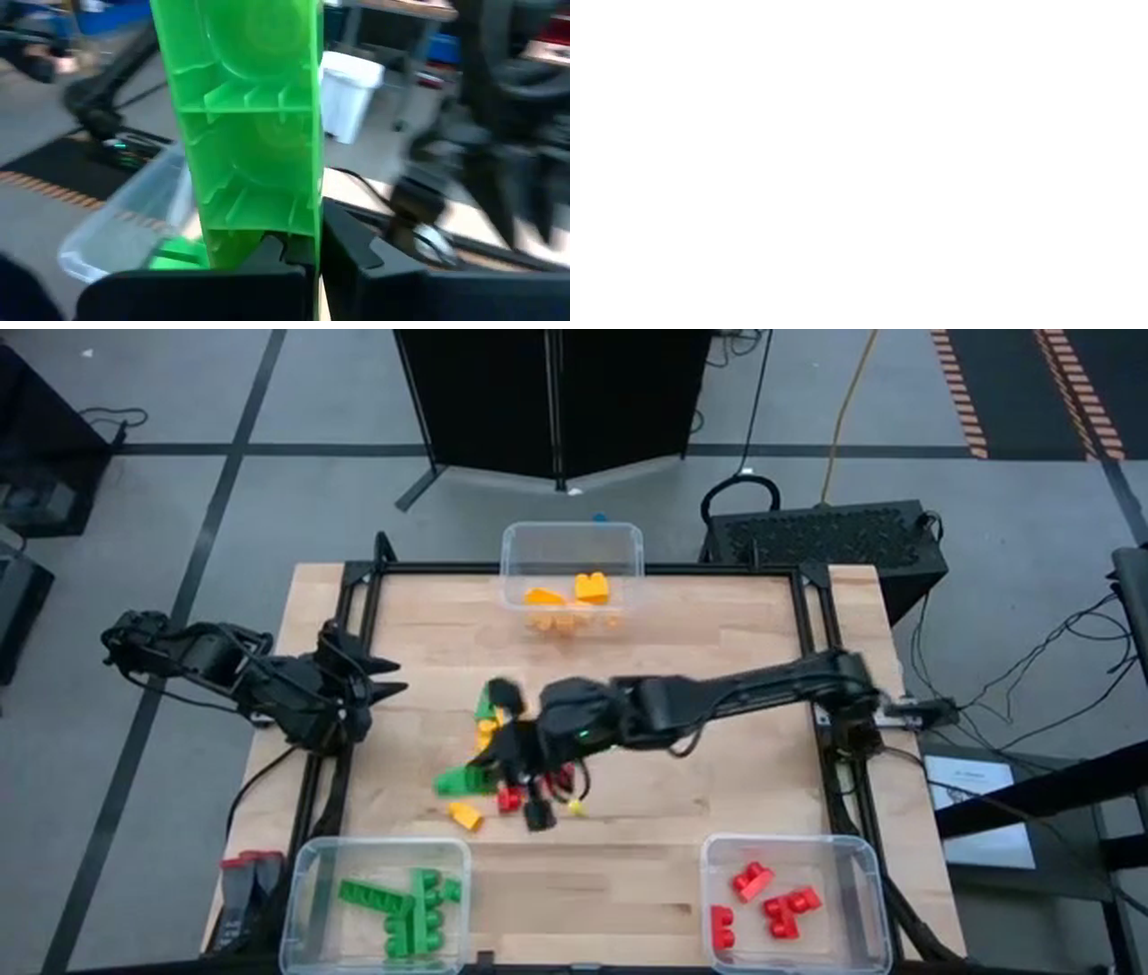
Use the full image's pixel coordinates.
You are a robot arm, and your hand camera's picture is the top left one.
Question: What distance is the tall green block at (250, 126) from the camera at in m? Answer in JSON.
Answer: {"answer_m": 0.09}

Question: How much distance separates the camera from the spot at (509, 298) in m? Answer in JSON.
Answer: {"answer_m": 0.04}

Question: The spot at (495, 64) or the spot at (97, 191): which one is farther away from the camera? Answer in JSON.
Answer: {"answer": "spot at (97, 191)"}

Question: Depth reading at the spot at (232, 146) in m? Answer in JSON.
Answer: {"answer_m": 0.09}

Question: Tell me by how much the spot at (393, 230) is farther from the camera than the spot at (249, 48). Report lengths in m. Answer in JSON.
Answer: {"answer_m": 0.40}

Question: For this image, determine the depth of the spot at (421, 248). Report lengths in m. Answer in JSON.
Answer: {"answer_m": 0.48}

